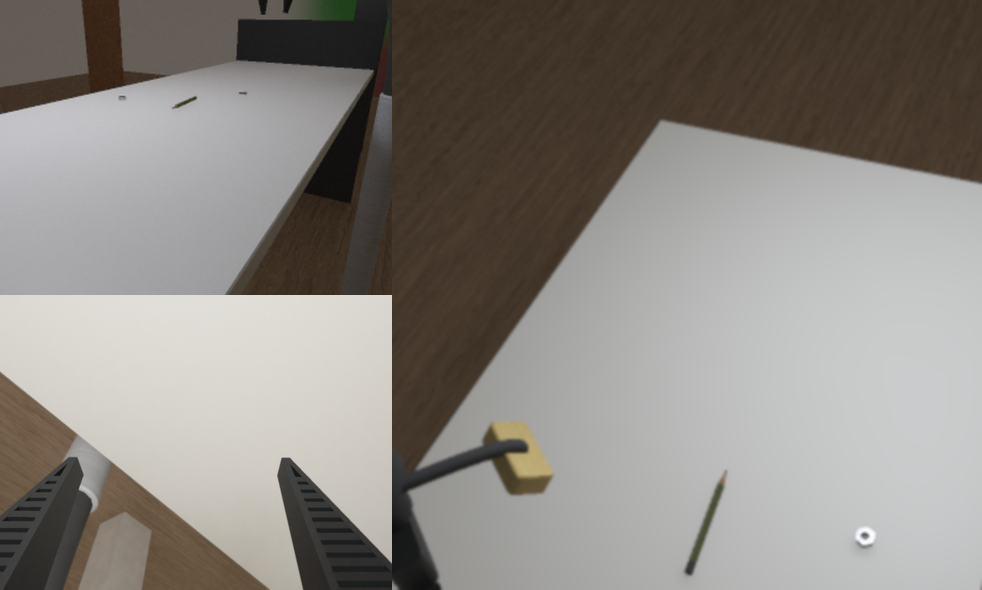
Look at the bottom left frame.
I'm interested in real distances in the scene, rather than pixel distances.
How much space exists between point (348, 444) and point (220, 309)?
28.0 cm

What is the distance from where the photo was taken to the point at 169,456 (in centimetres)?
47.8

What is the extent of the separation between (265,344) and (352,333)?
100mm

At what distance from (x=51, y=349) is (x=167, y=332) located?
0.15 meters

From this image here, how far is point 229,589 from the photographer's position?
2.39 meters

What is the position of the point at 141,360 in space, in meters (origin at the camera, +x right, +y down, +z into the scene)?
(-0.068, -0.103, 0.375)

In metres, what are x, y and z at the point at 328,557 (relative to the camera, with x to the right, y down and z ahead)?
(0.049, 0.042, 0.108)

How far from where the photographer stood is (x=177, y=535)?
1.93m

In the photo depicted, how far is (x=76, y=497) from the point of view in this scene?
49.4 centimetres

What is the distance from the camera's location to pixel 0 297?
333 mm

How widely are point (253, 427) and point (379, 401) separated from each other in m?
0.17

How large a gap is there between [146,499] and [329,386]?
1451 mm

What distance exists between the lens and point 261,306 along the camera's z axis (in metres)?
0.33

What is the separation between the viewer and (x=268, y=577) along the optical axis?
28.37 inches

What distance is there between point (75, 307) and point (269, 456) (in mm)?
335

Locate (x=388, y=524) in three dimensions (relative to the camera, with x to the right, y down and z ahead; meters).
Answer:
(0.376, 0.160, 0.572)

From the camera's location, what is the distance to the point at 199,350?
364mm

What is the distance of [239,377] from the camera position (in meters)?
0.38

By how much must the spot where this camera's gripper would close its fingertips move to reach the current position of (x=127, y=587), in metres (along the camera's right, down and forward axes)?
(-0.346, 0.738, 1.385)
